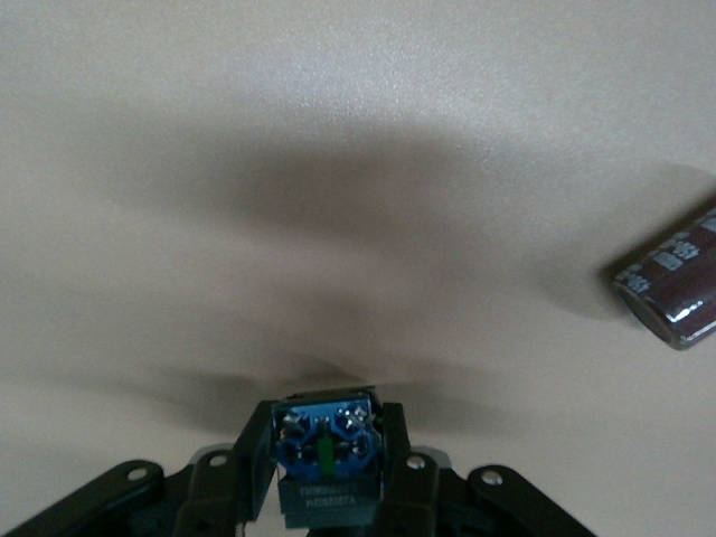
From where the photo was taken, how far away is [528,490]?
0.339 ft

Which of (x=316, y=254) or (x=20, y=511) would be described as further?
(x=20, y=511)

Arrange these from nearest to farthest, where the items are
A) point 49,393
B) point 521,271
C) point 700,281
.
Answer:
point 700,281, point 521,271, point 49,393

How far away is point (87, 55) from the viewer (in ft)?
0.447

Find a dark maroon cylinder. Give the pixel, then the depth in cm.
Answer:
(676,284), 12.7 cm

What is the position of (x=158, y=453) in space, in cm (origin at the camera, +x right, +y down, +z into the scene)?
(-8.5, 7.7, 17.9)

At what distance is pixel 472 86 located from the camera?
0.135m

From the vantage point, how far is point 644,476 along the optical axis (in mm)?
173

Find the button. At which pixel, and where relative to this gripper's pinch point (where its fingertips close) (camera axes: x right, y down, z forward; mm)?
(324, 457), offset (-1, 2, -22)

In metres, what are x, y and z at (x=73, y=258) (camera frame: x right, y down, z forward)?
(-0.105, -0.004, 0.156)

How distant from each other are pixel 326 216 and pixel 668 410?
14.9 cm

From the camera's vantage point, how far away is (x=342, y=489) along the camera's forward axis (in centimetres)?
14.2

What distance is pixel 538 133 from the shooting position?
0.138m

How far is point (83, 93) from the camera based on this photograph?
0.458ft

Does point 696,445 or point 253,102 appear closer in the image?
point 253,102

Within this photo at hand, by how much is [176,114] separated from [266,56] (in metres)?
0.035

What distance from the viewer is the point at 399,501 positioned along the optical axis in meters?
0.096

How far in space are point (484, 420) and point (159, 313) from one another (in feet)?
0.430

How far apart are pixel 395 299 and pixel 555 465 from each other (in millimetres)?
97
